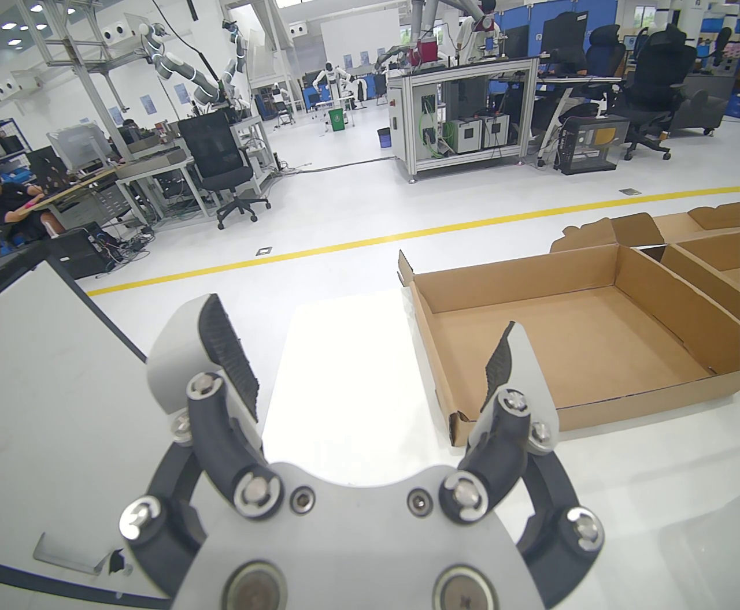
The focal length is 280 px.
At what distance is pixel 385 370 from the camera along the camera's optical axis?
0.373 metres

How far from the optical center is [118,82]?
3393 mm

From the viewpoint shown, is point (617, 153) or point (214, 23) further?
point (214, 23)

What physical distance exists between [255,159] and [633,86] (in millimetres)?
4429

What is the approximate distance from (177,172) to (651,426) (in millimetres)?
4491

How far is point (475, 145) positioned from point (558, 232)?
1.582 metres

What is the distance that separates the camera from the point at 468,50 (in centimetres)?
259.4

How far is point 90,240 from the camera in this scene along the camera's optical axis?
96.40 inches

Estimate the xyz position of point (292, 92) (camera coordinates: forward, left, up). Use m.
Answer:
(6.170, 1.567, 4.970)

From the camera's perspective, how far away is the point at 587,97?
2.627m

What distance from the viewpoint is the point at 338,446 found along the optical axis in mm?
302

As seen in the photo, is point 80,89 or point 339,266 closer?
point 339,266

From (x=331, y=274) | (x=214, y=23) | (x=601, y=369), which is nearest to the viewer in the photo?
(x=601, y=369)

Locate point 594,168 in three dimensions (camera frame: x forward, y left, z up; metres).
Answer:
(2.493, -2.237, 1.336)

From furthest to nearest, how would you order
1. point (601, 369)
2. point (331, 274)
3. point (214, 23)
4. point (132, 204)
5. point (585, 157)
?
point (214, 23) > point (132, 204) > point (585, 157) > point (331, 274) > point (601, 369)

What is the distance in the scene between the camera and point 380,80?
18.886 feet

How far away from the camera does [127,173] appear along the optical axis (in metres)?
2.951

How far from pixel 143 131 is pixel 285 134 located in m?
2.823

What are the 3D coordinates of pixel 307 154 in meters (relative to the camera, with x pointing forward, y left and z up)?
(4.598, 0.881, 2.591)

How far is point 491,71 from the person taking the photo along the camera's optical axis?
7.884ft

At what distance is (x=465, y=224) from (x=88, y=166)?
4164 millimetres

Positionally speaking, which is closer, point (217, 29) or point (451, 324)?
point (451, 324)

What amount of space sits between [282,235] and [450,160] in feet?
6.327
